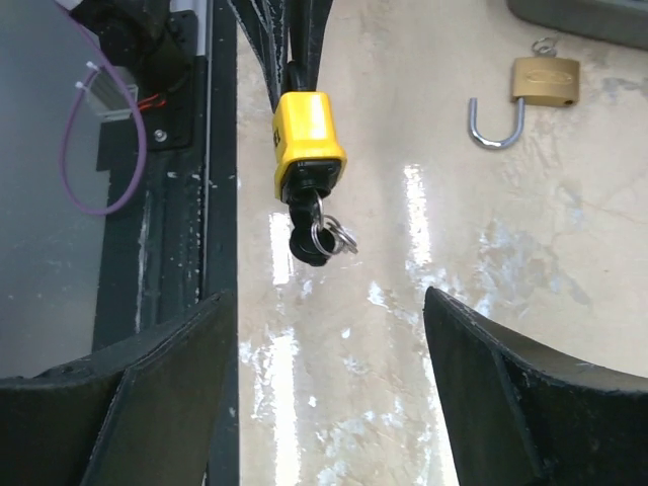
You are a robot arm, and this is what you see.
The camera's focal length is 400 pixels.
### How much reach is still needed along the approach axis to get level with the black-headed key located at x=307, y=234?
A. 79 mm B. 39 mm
B

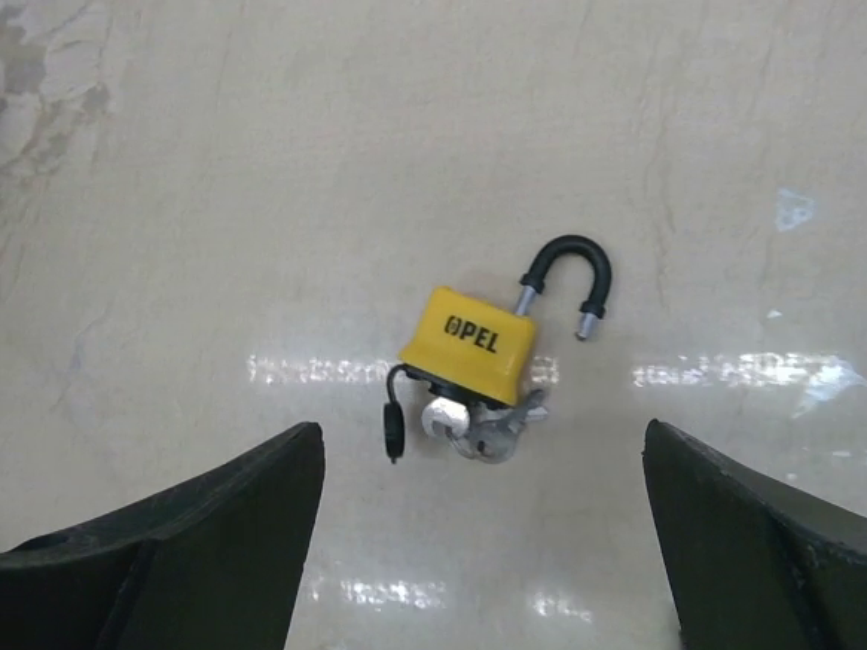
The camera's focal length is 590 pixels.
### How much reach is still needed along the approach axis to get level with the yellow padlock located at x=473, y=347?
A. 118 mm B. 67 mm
B

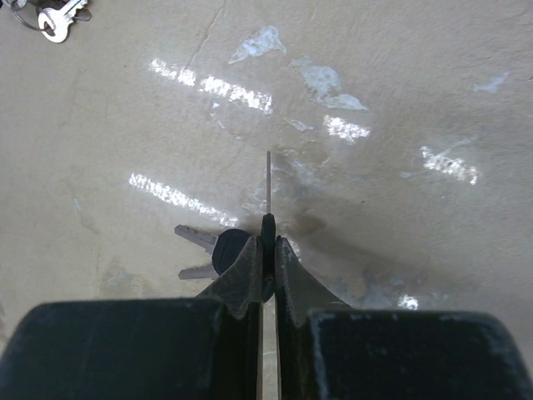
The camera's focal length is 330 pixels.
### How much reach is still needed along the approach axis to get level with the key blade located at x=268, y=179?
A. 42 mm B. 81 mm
A

